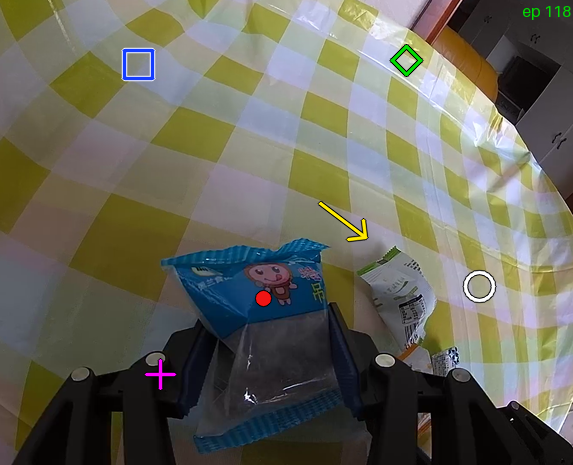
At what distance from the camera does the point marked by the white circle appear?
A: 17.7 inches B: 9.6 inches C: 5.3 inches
B

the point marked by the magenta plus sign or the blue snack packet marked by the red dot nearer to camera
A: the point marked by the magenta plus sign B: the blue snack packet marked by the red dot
A

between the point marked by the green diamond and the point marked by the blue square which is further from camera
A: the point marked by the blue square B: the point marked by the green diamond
B

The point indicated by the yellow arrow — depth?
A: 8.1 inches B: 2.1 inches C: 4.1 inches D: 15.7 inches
A

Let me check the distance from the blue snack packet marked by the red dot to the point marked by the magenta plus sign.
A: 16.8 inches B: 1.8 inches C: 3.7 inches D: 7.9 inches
B

